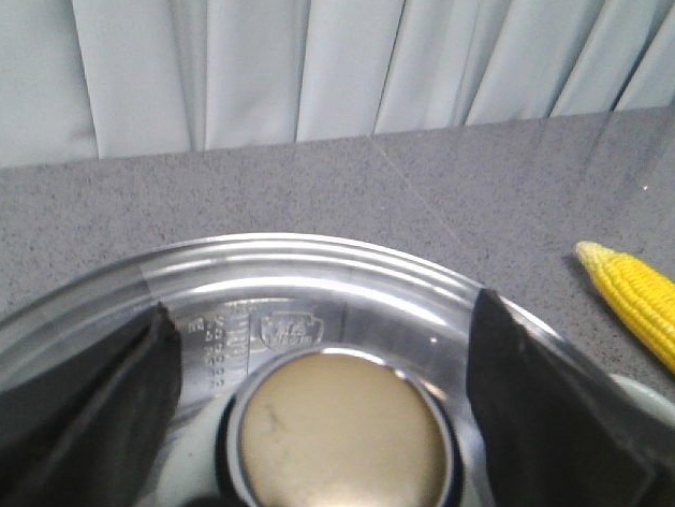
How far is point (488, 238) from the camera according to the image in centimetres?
47.0

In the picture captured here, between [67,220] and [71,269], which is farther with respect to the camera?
[67,220]

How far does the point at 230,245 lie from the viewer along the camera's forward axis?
21.4cm

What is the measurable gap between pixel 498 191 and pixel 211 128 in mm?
291

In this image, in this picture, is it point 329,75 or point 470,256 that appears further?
point 329,75

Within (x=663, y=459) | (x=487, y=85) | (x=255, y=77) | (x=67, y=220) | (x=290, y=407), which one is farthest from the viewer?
(x=487, y=85)

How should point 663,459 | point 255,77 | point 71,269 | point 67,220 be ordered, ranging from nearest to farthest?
point 663,459 → point 71,269 → point 67,220 → point 255,77

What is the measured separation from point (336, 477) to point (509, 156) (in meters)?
0.56

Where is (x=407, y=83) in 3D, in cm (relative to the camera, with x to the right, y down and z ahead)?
(7.5, -18.3, 56.0)

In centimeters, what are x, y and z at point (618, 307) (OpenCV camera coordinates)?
(21.2, 4.1, 40.2)

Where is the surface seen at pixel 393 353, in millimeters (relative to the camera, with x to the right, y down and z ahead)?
(24, 42, 224)

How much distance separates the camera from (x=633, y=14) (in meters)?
0.62

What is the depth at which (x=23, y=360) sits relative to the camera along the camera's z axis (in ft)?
0.55

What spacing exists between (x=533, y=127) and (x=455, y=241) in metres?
0.28

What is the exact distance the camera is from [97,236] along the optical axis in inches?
15.84

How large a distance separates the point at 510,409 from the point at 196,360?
0.475ft

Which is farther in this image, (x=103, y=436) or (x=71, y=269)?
(x=71, y=269)

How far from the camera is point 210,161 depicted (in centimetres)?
49.8

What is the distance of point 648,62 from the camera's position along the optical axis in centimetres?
69.4

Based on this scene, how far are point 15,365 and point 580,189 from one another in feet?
1.77

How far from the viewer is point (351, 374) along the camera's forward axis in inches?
4.29

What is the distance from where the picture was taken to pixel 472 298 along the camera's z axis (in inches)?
8.26
